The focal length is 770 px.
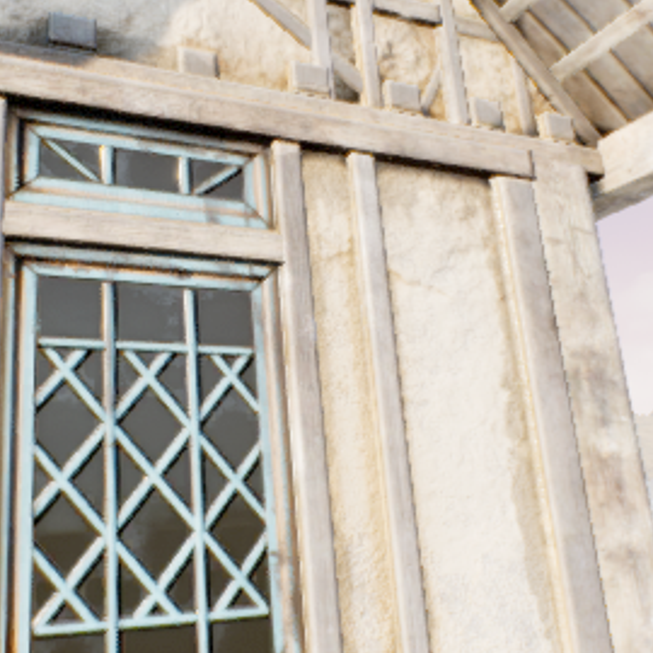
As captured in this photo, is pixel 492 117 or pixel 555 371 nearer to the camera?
pixel 555 371

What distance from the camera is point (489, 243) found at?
3090mm

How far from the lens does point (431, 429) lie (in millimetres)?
2729

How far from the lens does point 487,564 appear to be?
2708 mm

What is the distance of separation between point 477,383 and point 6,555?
170 centimetres

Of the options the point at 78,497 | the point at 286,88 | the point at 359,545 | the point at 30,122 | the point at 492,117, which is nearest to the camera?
the point at 78,497

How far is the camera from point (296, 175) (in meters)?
2.65

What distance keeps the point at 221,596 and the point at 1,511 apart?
2.19ft

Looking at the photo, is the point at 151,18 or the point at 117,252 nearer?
the point at 117,252

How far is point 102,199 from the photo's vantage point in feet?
7.53

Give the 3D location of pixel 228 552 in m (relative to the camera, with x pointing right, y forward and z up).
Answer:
(-0.29, 2.24, -0.65)

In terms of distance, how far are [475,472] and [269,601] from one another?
881 mm

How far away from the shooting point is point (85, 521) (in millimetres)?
2045

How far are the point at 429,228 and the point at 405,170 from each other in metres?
0.24

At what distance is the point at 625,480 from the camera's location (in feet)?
10.3

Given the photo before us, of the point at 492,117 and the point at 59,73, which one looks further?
the point at 492,117

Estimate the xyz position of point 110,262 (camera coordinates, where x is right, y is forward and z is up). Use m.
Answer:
(-0.66, 2.26, 0.19)

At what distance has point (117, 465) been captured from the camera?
2.13 metres

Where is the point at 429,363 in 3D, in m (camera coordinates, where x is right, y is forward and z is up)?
(0.33, 2.79, -0.13)

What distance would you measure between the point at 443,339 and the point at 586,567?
2.97 ft

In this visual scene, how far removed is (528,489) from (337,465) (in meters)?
0.77

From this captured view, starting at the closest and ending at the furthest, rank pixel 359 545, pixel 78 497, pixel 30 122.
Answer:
1. pixel 78 497
2. pixel 30 122
3. pixel 359 545

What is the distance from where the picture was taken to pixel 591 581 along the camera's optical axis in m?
2.87
